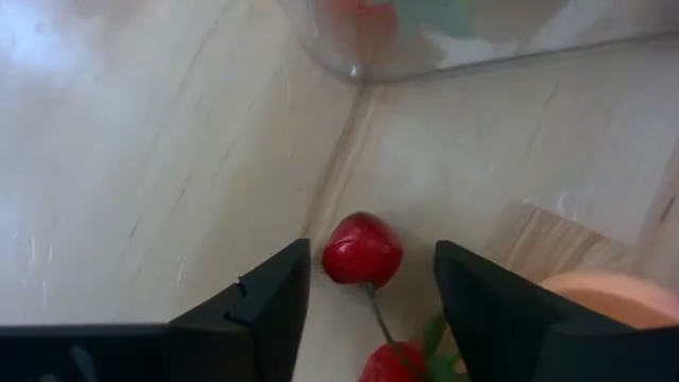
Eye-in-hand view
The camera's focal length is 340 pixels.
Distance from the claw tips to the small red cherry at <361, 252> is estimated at 16 mm.
